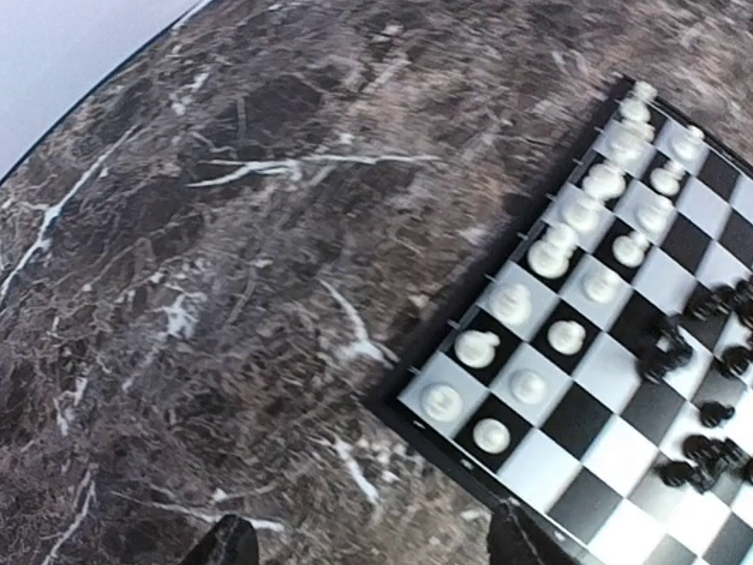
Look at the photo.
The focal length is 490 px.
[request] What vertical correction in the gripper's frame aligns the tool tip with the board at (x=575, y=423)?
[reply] Down by 7.2 cm
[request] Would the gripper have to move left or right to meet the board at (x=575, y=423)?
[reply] Right
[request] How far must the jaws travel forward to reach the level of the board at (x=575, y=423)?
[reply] 11.3 cm
